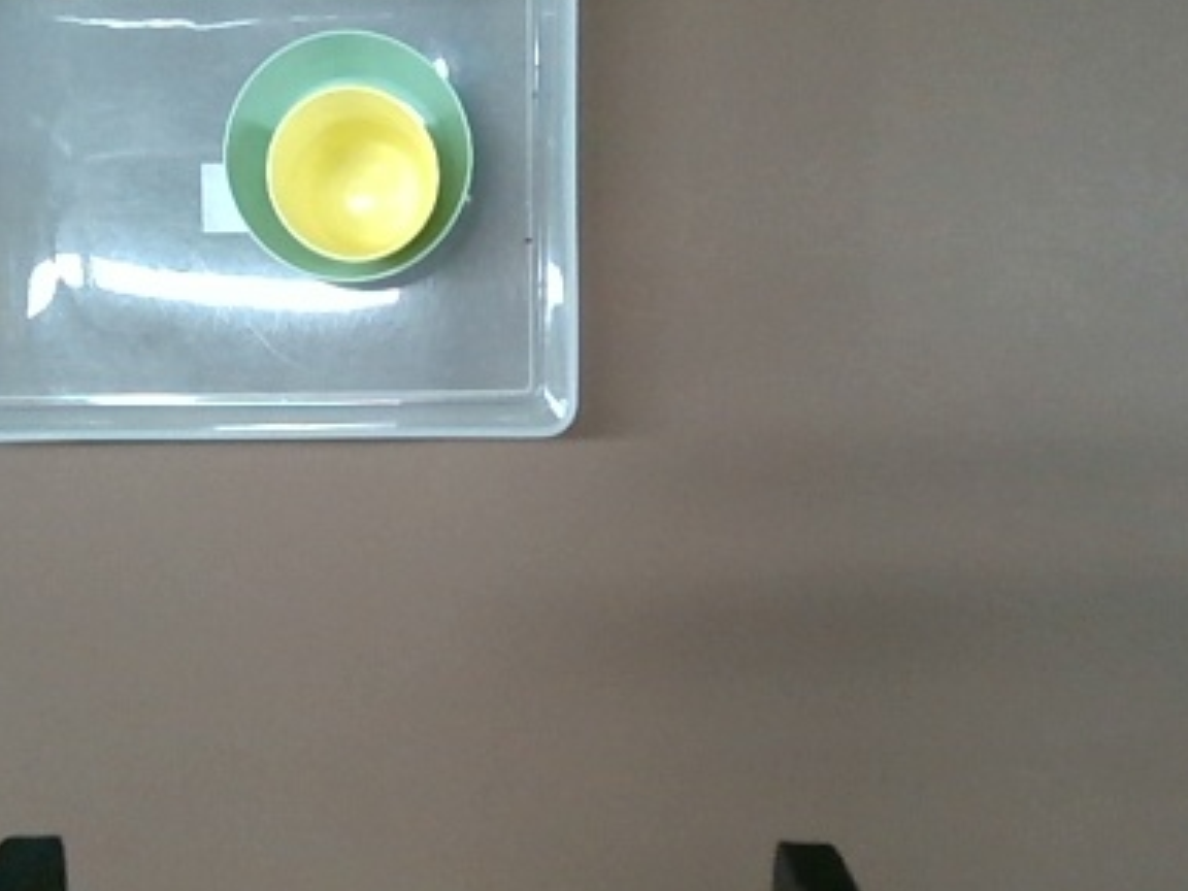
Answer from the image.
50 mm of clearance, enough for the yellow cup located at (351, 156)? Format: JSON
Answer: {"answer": false}
